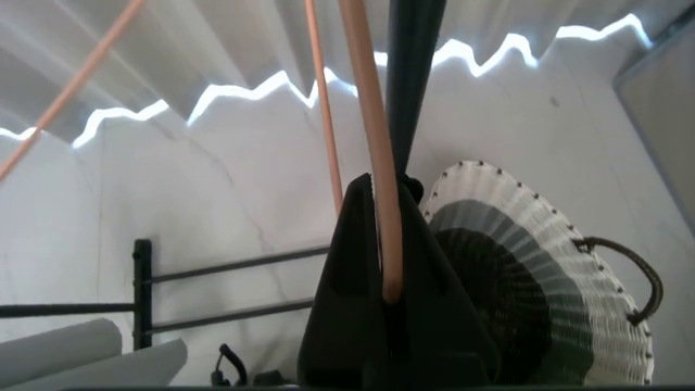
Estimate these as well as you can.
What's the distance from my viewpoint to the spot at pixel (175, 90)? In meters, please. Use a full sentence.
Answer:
Measured from the camera, the spot at pixel (175, 90) is 1.073m away.
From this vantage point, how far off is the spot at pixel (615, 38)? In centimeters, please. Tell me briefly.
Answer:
The spot at pixel (615, 38) is at a depth of 116.8cm.
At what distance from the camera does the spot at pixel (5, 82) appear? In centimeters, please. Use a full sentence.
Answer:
The spot at pixel (5, 82) appears at a camera distance of 93.9cm.
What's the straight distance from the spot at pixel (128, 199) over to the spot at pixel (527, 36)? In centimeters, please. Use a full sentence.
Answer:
The actual distance between the spot at pixel (128, 199) and the spot at pixel (527, 36) is close to 138.6cm.
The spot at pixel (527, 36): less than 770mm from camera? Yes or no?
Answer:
no
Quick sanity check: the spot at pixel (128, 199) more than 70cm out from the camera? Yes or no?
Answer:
yes
